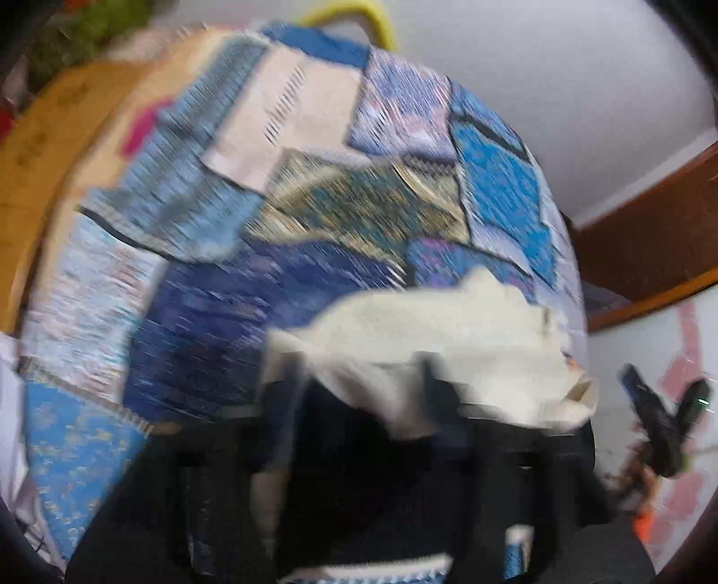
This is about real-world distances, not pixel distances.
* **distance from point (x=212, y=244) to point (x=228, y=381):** 4.7 in.
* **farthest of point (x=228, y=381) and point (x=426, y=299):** Point (x=426, y=299).
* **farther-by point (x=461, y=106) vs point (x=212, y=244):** 8.2 in.
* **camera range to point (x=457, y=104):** 16.4 in.
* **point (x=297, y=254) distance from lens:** 8.0 in.
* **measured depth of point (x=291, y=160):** 12.4 in.
